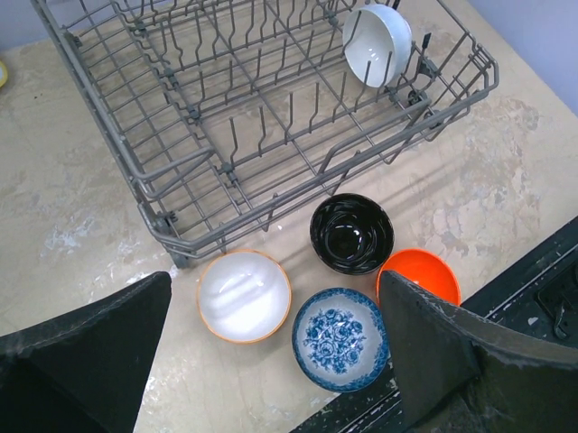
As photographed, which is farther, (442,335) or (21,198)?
(21,198)

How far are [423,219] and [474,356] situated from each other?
504 millimetres

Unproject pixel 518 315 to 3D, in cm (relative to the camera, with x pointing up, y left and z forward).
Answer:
(-14.2, -33.3, 51.3)

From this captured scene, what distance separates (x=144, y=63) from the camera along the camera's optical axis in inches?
22.67

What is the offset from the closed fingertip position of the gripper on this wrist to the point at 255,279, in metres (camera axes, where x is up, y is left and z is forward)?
(-0.053, 0.042, 0.313)

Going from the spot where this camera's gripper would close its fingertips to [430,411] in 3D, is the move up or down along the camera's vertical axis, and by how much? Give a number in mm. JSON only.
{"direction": "down", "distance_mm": 28}

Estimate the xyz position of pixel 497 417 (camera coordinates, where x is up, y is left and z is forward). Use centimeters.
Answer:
(-3.7, -3.9, 6.6)

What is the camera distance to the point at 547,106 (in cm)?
67.2

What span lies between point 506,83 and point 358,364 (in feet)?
1.994

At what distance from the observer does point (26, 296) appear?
17.08 inches

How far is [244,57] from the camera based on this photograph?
603 mm

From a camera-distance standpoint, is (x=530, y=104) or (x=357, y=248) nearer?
(x=357, y=248)

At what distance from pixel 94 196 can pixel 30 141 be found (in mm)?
131

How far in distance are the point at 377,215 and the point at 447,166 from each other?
0.201m

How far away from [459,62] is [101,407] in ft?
2.564

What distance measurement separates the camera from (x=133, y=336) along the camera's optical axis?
11.2 centimetres

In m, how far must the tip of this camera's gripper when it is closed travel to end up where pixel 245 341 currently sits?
0.288

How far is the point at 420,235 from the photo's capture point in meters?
0.538

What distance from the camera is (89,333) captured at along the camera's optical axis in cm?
8.8

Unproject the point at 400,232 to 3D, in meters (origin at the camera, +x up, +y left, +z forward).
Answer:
(-0.019, -0.163, 0.535)

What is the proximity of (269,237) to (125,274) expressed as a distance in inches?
7.79

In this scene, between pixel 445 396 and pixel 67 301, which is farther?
pixel 67 301

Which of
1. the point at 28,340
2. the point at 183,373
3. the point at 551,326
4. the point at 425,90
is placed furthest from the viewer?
the point at 425,90

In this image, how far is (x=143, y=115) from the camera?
0.543m

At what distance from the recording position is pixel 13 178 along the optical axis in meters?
0.481

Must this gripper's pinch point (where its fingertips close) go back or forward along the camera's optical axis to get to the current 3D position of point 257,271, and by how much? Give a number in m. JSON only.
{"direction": "forward", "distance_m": 0.309}

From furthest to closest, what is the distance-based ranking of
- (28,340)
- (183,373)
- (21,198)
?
(21,198)
(183,373)
(28,340)
